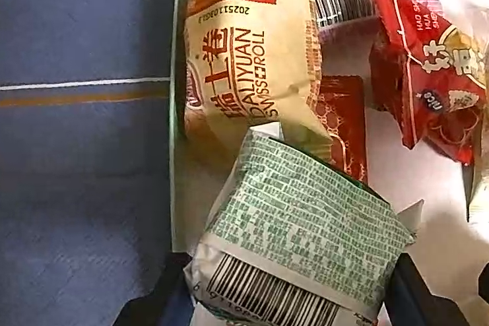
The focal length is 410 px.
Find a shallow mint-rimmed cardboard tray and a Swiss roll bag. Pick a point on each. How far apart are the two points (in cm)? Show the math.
Shallow mint-rimmed cardboard tray: at (443, 200), depth ≈ 19.1 cm
Swiss roll bag: at (249, 41), depth ≈ 13.3 cm
Difference across the image ≈ 10.9 cm
Depth difference = 19.1 − 13.3 = 5.8 cm
Distance = √(difference across the image² + depth difference²) = √(10.9² + 5.8²) = 12.3 cm
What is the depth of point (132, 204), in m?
0.159
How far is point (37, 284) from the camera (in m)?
0.141
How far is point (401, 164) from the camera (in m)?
0.190
